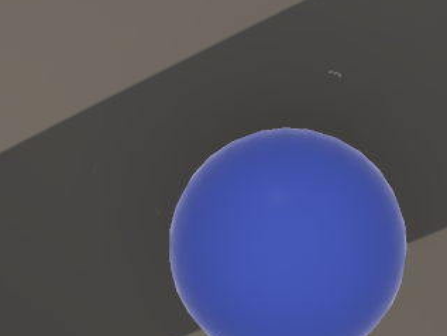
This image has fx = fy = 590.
measured depth of the ball near (288, 247) (centimeters) ... 11.6
the point at (329, 43) vs the point at (348, 264) nearer camera ... point at (348, 264)
estimated depth of the point at (79, 72) (centimeters) ... 16.7
sensor-to-point at (411, 234) distance (centimeters) ... 17.1
